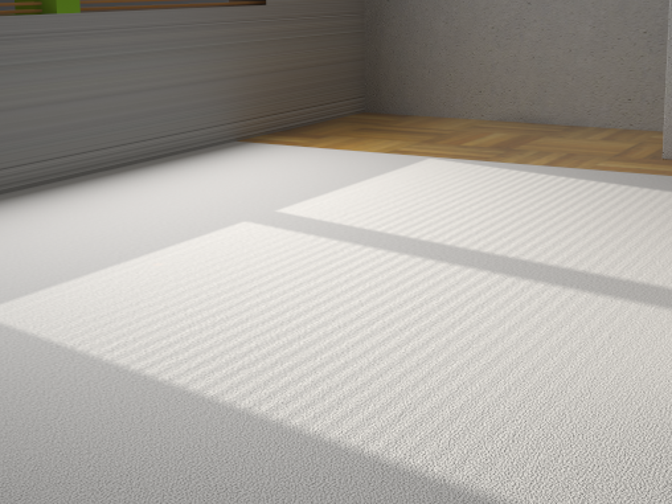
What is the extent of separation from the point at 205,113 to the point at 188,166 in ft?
1.82

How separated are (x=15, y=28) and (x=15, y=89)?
0.23m

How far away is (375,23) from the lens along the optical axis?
272 inches

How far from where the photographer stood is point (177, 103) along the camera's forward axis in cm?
544

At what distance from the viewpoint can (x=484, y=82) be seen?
6.64 meters

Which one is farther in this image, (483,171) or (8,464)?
(483,171)

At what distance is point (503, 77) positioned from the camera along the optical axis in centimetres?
658

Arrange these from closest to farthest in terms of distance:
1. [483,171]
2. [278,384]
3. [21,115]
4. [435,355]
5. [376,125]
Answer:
[278,384]
[435,355]
[21,115]
[483,171]
[376,125]

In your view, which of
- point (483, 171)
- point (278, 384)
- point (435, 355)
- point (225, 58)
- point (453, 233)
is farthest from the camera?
point (225, 58)

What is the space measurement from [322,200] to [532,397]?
2.14 m

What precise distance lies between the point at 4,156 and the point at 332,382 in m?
2.50

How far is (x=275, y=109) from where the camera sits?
6180mm

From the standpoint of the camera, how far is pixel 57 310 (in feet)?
9.93

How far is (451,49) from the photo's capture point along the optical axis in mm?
6701

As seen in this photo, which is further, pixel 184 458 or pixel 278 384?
pixel 278 384

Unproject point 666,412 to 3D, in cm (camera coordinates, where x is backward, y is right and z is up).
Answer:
(-227, 65, -32)

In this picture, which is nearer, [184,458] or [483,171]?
[184,458]

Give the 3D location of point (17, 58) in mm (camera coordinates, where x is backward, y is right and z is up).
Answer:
(-4540, -1202, 737)

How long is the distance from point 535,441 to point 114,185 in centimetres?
291

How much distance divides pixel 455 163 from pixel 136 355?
109 inches

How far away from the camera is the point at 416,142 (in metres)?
5.84

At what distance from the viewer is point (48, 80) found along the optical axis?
4.69m

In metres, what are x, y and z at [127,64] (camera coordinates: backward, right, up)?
(-5.10, -0.89, 0.81)
